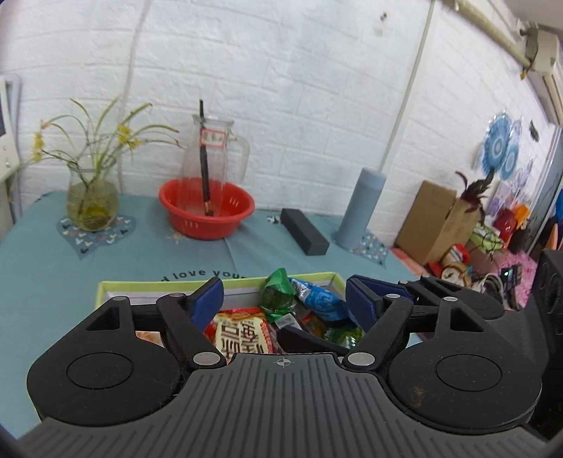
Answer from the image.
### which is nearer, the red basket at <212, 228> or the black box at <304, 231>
Of the red basket at <212, 228> and the black box at <304, 231>, the one in front from the camera's view is the red basket.

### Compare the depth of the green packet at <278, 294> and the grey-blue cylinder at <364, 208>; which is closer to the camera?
For the green packet at <278, 294> versus the grey-blue cylinder at <364, 208>, closer to the camera is the green packet.

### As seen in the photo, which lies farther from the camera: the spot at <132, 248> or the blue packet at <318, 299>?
Comparing the blue packet at <318, 299> and the spot at <132, 248>, the more distant object is the spot at <132, 248>.

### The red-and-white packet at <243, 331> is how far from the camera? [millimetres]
The distance from the camera to the red-and-white packet at <243, 331> comes out to 208 millimeters.

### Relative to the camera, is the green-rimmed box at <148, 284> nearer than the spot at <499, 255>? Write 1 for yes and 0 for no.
1

